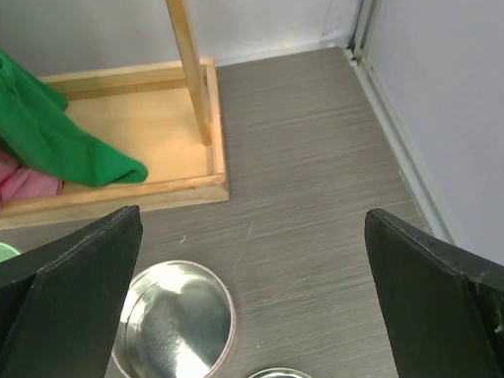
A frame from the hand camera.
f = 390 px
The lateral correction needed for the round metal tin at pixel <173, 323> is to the left.
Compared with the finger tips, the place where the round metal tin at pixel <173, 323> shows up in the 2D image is lower.
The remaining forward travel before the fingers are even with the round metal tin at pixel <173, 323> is 0.077 metres.
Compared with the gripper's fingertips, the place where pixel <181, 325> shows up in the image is lower.
